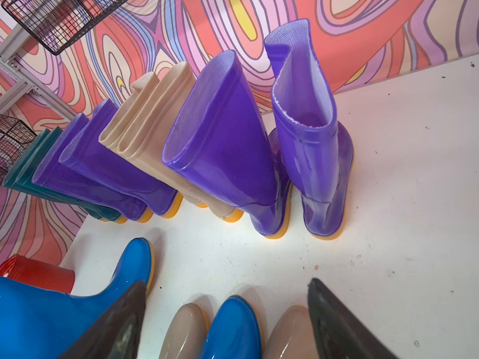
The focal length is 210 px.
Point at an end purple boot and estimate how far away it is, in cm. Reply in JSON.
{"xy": [316, 142], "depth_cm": 14.7}
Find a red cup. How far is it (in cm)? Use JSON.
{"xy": [37, 274], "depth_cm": 54.2}
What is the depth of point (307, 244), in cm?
36.1
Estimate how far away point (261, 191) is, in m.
0.301
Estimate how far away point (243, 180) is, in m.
0.265
